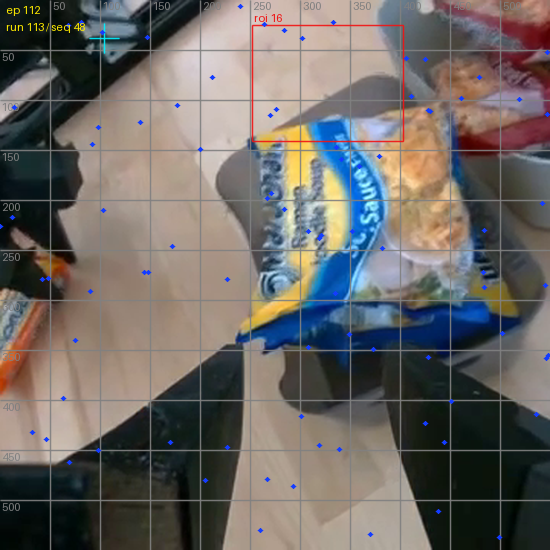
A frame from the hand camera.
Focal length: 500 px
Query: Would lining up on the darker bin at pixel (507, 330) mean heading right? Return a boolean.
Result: true
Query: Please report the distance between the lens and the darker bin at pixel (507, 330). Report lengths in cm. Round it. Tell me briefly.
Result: I'd say 23 centimeters.
